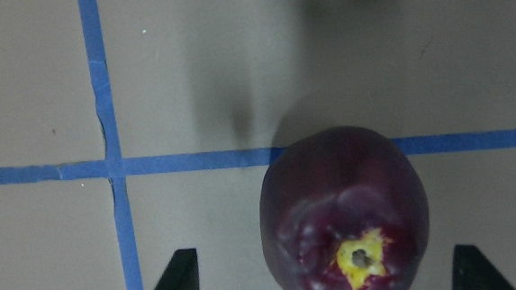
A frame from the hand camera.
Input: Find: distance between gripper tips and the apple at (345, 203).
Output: 0.024 m
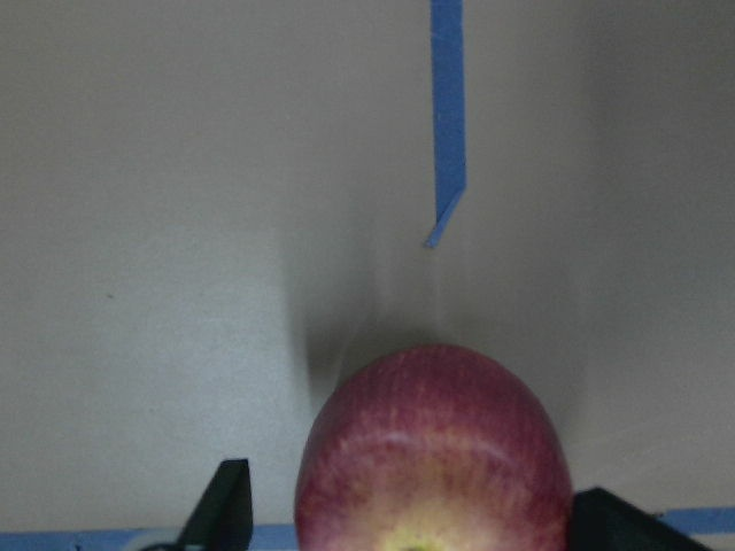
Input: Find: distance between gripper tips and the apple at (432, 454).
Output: 0.035 m
